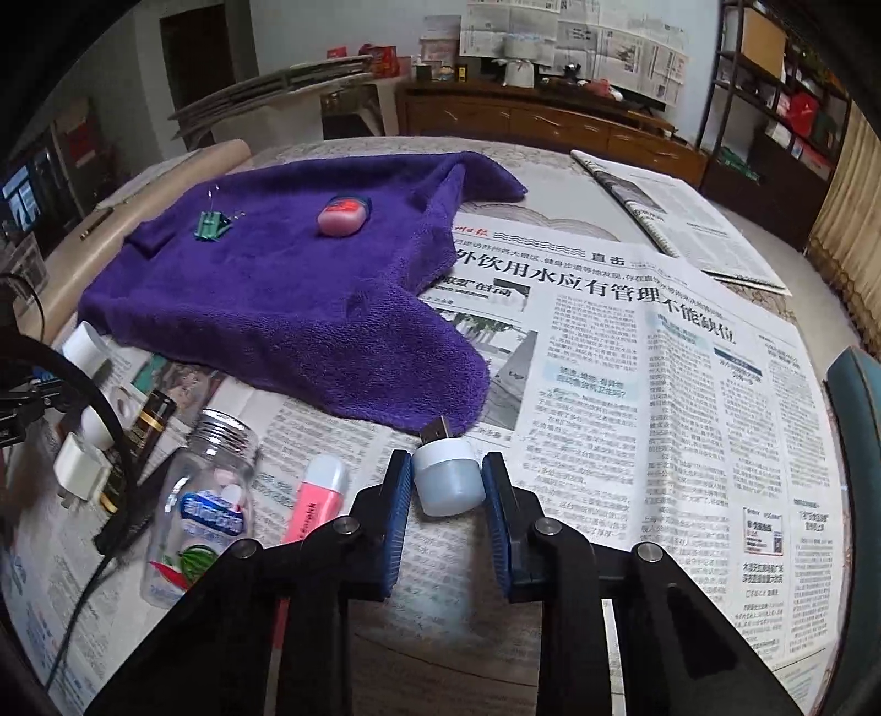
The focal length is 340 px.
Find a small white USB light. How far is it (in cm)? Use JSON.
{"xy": [447, 484], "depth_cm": 10.6}
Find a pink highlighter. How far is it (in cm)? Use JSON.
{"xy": [317, 496], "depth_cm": 11.1}
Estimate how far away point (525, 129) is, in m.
1.48
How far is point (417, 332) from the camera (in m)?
0.13
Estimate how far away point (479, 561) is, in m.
0.11
